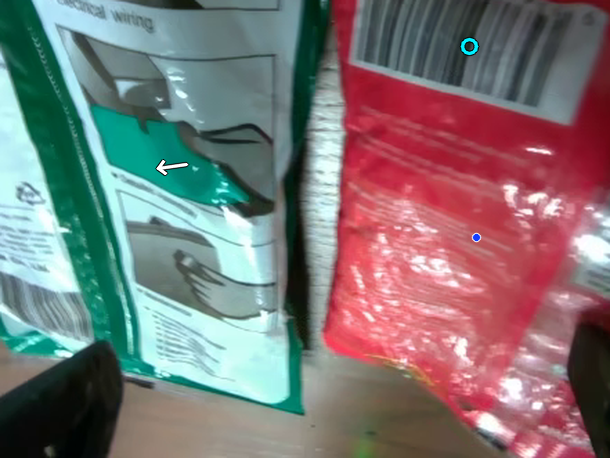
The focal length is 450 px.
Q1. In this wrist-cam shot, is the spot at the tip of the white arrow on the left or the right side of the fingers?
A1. Left!

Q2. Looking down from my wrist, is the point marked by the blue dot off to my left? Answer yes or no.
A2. no

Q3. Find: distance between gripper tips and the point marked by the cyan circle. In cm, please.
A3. 6.9 centimeters in a straight line.

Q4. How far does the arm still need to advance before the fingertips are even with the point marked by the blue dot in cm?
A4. 1.2 centimeters.

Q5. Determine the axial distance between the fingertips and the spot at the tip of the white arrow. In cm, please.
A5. 3.4 centimeters along the approach axis.

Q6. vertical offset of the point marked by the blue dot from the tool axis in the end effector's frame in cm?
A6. 2.6 centimeters up relative to the gripper axis.

